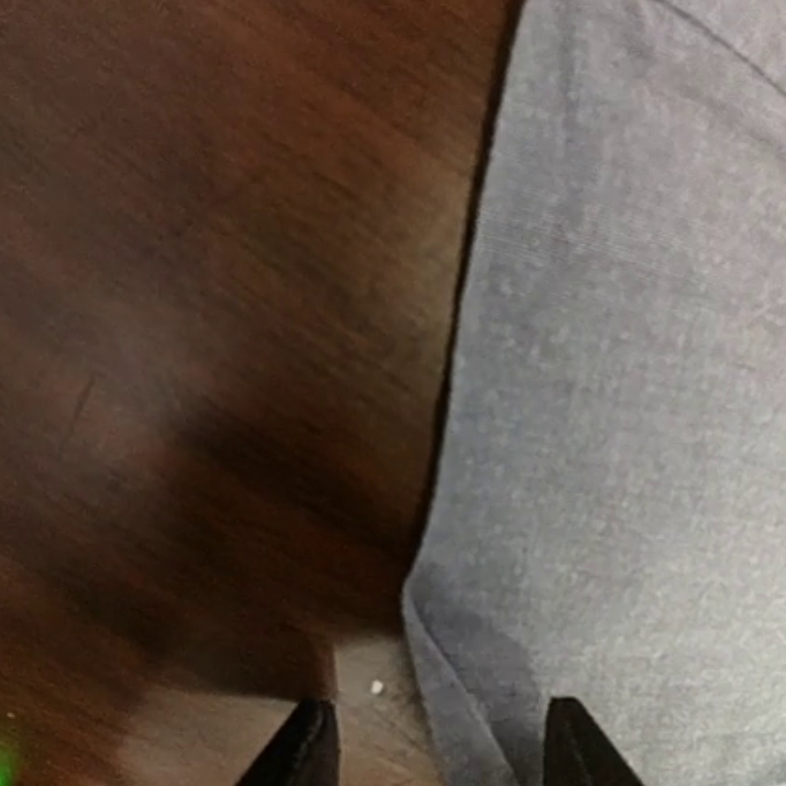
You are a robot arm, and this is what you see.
- How far across, left or right, is the grey cloth at (725,522) from the jaws? Use centimetres. A rough figure will do.
= 5 to the right
- How far do you have to raise or lower the gripper, in its own frame, to point straight at the grey cloth at (725,522)? Use centimetres. A rough figure will do.
= 3 up
- find the forward offset of the grey cloth at (725,522) from the fingertips along the approach axis
Use centimetres. A rough figure will do. Leave out the unit.
= 2
